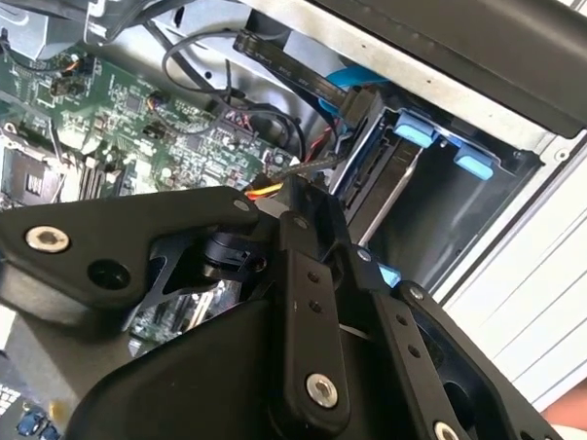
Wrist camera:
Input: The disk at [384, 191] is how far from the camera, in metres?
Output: 0.187 m
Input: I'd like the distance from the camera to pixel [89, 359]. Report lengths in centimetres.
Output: 6.4 cm
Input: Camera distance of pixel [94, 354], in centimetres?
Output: 6.6 cm
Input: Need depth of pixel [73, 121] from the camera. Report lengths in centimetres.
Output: 33.6 cm
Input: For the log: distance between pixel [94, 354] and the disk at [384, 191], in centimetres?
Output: 14.9 cm
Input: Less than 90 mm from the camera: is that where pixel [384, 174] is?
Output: No
